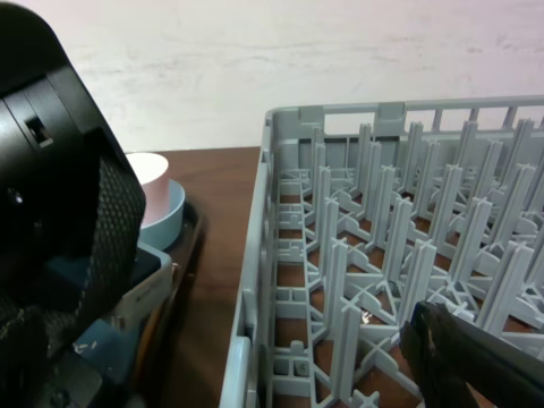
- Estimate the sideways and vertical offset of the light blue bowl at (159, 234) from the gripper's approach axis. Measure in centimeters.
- 6.2 cm to the left, then 10.9 cm down
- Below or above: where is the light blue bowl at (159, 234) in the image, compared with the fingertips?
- Above
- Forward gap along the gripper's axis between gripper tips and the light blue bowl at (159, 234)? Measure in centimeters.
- 24.8 cm
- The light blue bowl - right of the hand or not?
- Nope
